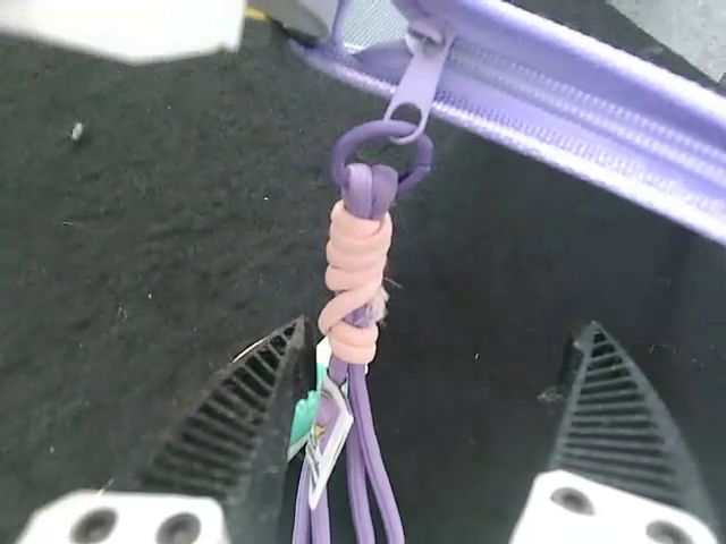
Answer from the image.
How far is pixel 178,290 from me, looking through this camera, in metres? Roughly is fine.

Approx. 0.20m.

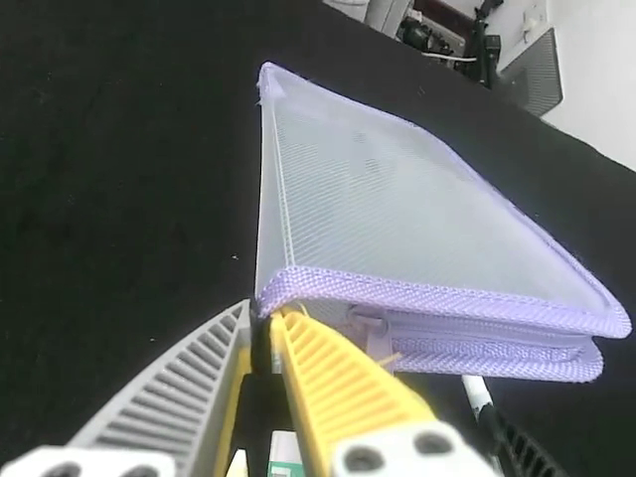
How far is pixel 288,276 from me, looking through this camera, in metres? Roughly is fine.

Approx. 0.13m.

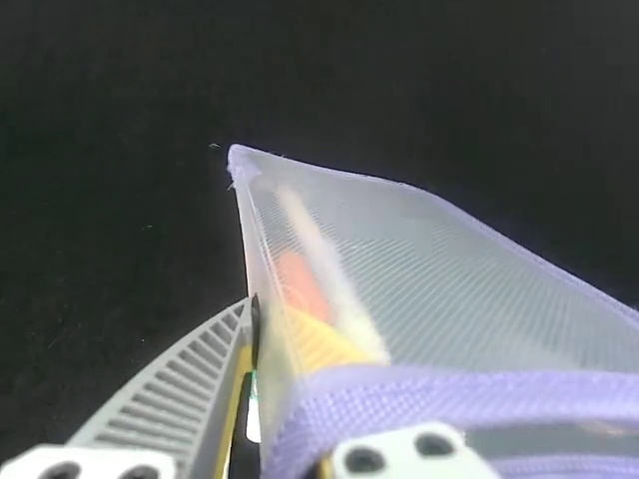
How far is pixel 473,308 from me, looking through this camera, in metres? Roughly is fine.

Approx. 0.20m.

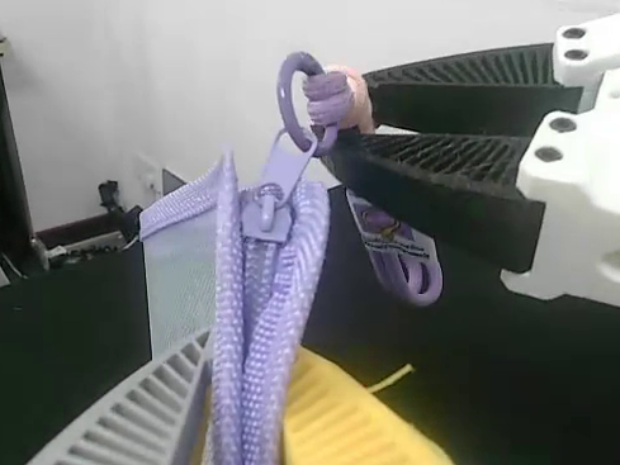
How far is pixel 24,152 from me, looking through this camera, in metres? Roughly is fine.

Approx. 1.67m.

